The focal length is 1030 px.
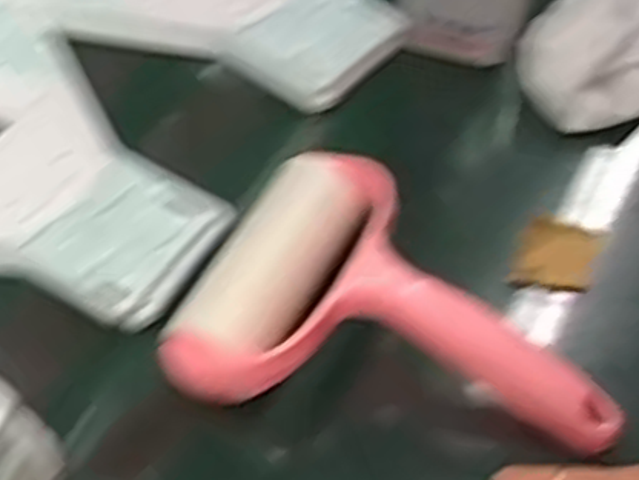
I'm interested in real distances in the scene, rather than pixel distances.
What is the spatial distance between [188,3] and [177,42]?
0.086ft

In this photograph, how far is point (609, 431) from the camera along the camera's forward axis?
0.406m

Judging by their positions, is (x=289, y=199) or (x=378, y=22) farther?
(x=378, y=22)

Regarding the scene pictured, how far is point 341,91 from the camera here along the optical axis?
525 mm

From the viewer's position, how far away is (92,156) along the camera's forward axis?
504mm

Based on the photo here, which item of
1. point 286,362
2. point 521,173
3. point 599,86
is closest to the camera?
point 286,362

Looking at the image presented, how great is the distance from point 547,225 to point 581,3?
136mm

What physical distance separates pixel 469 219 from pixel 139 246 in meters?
0.267

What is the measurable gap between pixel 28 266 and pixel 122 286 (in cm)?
4.6

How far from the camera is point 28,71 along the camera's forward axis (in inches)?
21.50

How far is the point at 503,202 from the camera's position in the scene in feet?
2.152

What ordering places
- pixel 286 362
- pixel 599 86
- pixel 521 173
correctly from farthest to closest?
pixel 521 173 → pixel 599 86 → pixel 286 362

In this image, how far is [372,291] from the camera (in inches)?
16.05

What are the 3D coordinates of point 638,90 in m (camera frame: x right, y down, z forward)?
(0.160, -0.075, 0.510)

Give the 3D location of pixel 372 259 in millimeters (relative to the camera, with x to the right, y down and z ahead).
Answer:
(21, 7, 413)

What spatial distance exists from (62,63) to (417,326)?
0.261 m

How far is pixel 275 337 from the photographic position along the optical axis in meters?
0.419

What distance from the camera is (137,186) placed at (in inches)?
19.38

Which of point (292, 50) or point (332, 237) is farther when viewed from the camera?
point (292, 50)

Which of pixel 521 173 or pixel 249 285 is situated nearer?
pixel 249 285

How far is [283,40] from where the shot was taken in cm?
55.0

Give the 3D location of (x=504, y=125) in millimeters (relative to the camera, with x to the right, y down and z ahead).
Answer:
(112, -69, 616)

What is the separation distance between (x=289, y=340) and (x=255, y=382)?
0.021 meters
